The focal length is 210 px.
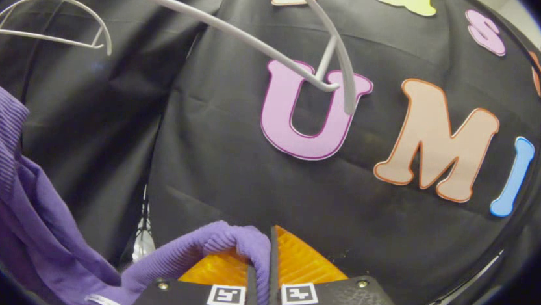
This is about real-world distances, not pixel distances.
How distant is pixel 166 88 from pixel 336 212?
0.715 metres

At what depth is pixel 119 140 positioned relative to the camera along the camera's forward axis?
22.82 inches

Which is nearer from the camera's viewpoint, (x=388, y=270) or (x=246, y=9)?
(x=388, y=270)

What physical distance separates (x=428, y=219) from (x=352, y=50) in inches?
21.89

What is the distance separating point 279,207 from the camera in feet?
1.861

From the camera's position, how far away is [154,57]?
0.530 m

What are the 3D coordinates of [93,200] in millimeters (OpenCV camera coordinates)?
(-637, 211, 530)

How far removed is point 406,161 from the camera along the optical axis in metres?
0.426

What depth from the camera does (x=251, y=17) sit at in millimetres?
574

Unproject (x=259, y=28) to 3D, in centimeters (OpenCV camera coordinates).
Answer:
(-3.2, -45.3, 56.2)

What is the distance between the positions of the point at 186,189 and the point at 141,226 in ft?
1.319

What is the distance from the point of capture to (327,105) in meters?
0.511

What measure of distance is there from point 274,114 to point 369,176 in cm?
32.3

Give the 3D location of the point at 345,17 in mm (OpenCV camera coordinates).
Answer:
(228, -442, 458)

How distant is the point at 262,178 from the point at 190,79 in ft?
1.498

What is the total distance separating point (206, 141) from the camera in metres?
0.644

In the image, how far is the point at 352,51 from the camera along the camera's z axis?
1.499 ft

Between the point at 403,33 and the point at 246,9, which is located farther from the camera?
the point at 246,9

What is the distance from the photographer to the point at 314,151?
0.532m

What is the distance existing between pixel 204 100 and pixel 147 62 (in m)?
0.249
